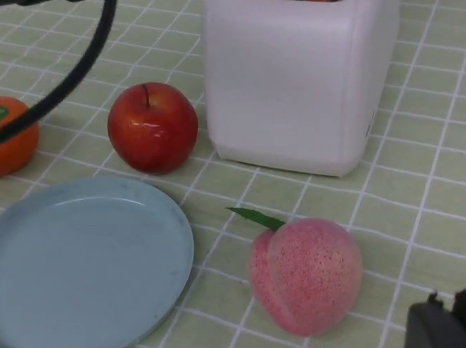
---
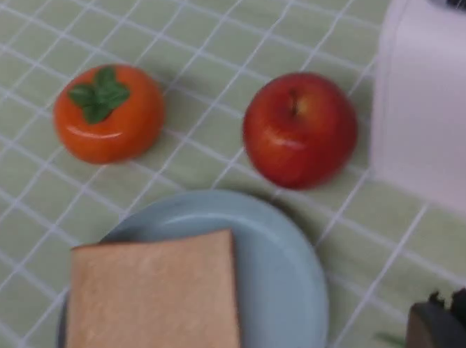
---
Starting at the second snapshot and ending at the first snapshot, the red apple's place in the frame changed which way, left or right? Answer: left
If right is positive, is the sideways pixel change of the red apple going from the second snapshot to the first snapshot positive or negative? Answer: negative
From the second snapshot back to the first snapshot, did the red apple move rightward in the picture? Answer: no
